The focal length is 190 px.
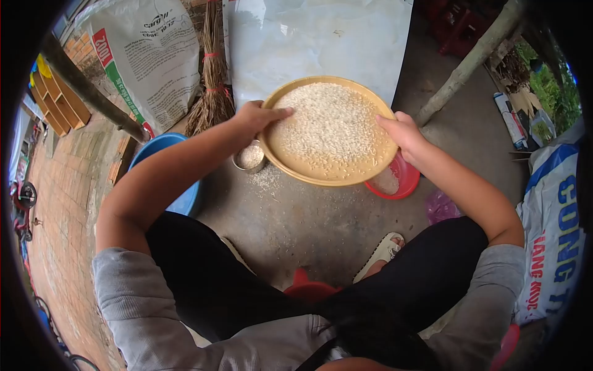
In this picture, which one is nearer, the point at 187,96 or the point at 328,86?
the point at 328,86

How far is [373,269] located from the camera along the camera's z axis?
0.55 meters

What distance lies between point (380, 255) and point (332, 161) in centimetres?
45.0

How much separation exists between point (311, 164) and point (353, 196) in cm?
42.2

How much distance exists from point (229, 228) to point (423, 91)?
3.933ft

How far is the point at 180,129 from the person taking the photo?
0.73m

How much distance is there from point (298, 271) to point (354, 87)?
58.2 centimetres

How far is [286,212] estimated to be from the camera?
0.68m

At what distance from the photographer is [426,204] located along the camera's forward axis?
68.0 cm

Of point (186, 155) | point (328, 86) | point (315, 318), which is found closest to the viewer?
point (186, 155)

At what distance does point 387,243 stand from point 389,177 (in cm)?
25.4

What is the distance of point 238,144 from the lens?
0.971 feet

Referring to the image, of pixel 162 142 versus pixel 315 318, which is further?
pixel 162 142

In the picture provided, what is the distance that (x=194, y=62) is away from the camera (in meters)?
0.58

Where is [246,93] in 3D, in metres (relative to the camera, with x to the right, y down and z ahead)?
(-0.206, -0.343, 0.642)

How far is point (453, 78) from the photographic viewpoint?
0.47 m

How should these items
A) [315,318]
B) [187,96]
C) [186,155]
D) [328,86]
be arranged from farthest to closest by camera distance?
[187,96]
[328,86]
[315,318]
[186,155]

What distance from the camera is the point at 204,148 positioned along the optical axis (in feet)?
0.80

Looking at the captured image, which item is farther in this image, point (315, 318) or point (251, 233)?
point (251, 233)

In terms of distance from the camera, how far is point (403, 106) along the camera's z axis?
0.83 m

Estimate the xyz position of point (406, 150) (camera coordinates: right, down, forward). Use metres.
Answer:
(0.178, -0.057, 0.280)

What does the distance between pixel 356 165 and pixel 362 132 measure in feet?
0.24

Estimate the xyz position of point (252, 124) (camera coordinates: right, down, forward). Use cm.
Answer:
(-8.0, -10.0, 29.7)
